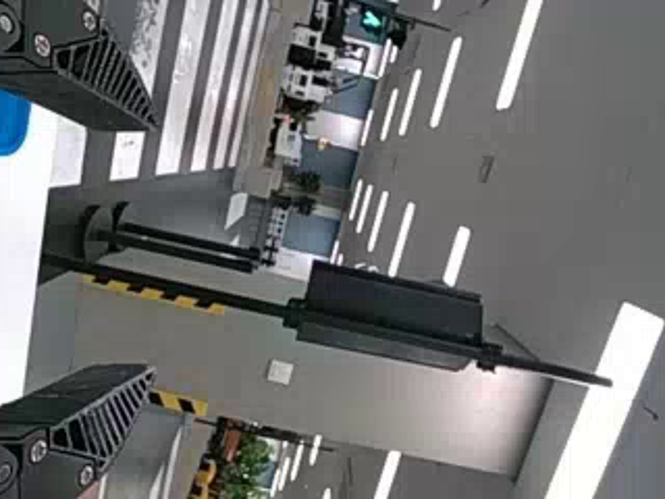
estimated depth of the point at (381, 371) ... 98.8 inches
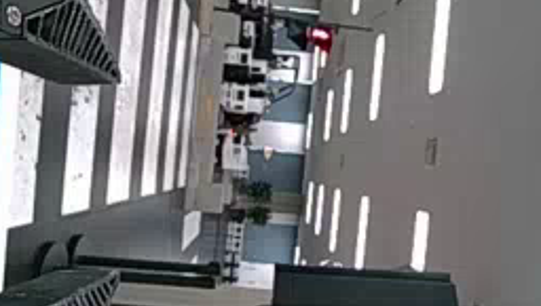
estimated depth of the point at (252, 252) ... 451.5 inches
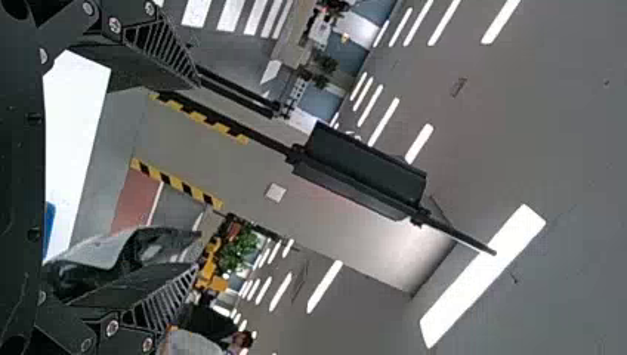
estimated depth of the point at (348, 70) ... 436.1 inches
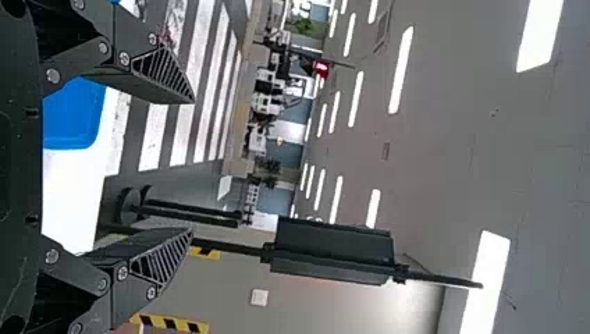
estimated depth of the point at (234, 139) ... 268.7 inches
